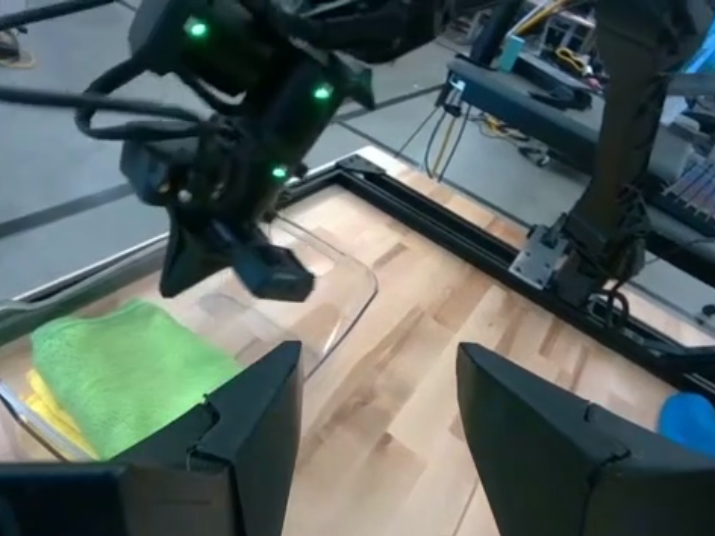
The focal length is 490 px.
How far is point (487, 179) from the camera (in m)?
3.130
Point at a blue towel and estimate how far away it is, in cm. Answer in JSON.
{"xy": [690, 421], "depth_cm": 50.6}
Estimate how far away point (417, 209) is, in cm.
72.5
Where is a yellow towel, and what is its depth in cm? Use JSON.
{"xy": [40, 400], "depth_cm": 32.2}
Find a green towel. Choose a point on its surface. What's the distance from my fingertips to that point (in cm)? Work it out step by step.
Where the fingertips would meet: at (381, 363), depth ≈ 11.0 cm
Green towel: at (128, 368), depth ≈ 34.2 cm
Forward = object depth - fingertip depth = 34.2 - 11.0 = 23.2 cm
Right of the fingertips ≈ -15.6 cm
Down from the fingertips ≈ 4.5 cm
Total distance = sqrt(forward^2 + right^2 + down^2) = sqrt(23.2^2 + (-15.6)^2 + 4.5^2) = 28.3 cm
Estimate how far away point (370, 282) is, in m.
0.578
